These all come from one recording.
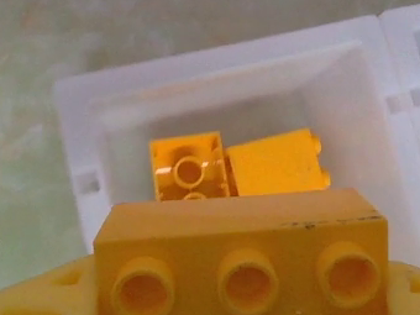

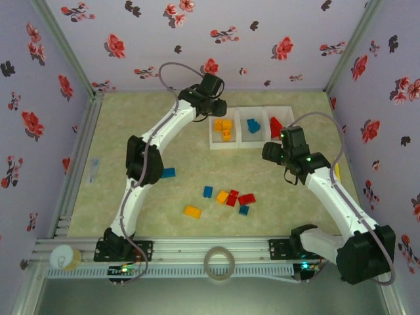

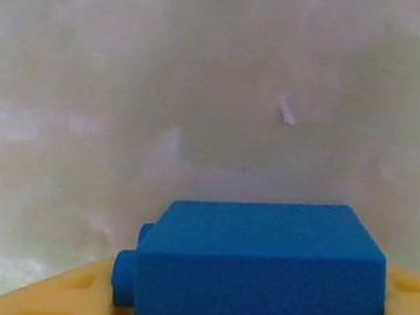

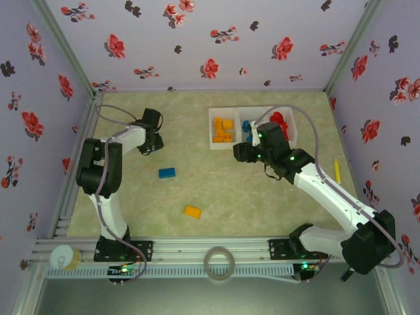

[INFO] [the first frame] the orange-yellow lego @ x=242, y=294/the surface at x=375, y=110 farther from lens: surface at x=375, y=110
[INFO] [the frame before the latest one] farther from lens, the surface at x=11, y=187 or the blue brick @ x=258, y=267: surface at x=11, y=187
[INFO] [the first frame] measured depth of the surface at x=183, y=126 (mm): 238
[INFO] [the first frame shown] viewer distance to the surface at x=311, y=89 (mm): 226
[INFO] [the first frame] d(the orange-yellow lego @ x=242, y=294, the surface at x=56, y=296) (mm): 29
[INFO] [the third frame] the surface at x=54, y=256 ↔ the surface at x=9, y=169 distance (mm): 22
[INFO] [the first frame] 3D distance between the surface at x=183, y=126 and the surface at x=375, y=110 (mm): 95
